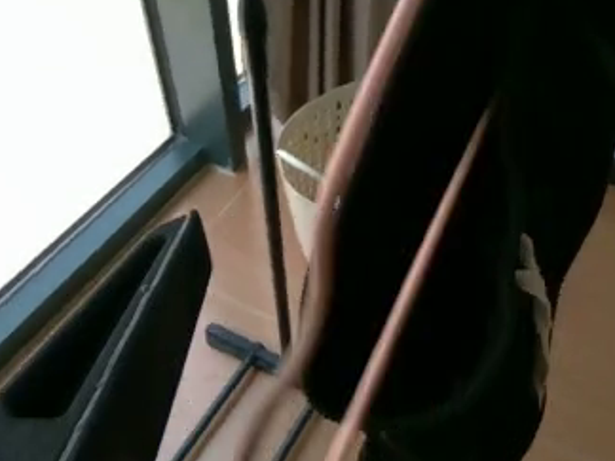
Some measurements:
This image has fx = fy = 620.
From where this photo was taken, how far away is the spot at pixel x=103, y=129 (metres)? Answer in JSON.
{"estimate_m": 1.513}
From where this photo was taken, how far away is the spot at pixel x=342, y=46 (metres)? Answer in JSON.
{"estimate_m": 1.593}
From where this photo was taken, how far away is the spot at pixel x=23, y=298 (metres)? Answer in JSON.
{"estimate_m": 1.377}
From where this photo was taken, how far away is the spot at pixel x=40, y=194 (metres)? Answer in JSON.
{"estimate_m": 1.433}
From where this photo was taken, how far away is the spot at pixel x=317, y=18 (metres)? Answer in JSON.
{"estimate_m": 1.533}
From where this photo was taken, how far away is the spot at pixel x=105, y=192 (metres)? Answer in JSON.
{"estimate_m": 1.573}
